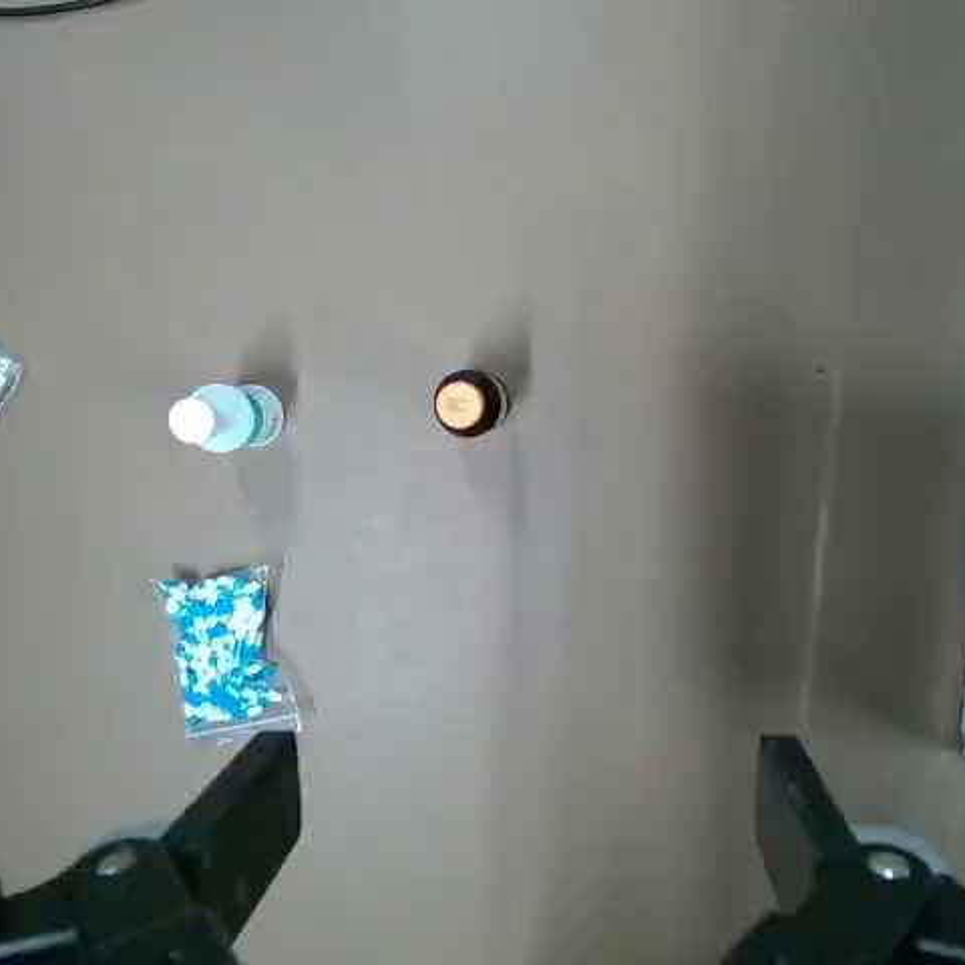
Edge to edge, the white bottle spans 4.4 cm.
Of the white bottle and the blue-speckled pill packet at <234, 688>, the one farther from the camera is the blue-speckled pill packet.
